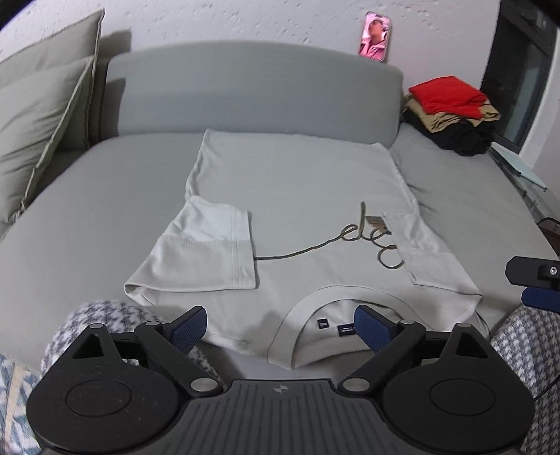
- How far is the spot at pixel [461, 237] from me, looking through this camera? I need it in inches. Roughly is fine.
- Looks like 15 in.
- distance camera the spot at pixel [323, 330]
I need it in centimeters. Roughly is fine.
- Depth: 23 cm.
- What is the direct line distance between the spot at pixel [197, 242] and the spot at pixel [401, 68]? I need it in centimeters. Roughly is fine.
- 79 cm
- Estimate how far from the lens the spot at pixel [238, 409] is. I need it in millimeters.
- Maybe 52 mm.
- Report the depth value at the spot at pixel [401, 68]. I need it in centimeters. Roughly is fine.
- The depth is 61 cm.
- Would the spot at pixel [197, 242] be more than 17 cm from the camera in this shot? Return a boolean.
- True
